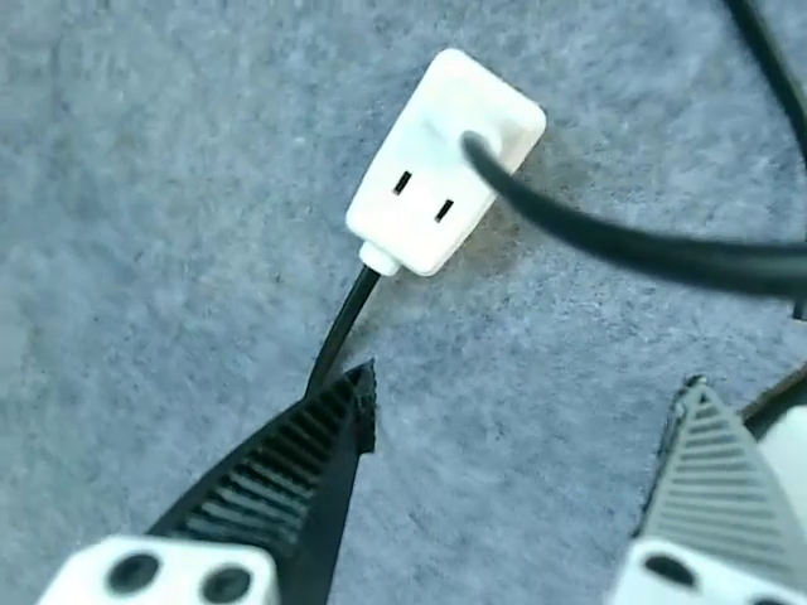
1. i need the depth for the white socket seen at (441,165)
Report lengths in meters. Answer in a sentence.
The distance from the camera to the white socket seen at (441,165) is 0.147 meters.
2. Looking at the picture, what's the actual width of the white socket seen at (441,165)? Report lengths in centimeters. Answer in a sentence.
The physical width of the white socket seen at (441,165) comes out to 3.2 centimeters.
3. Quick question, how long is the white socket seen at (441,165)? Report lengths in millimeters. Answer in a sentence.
The longest visible dimension of the white socket seen at (441,165) is 60 millimeters.
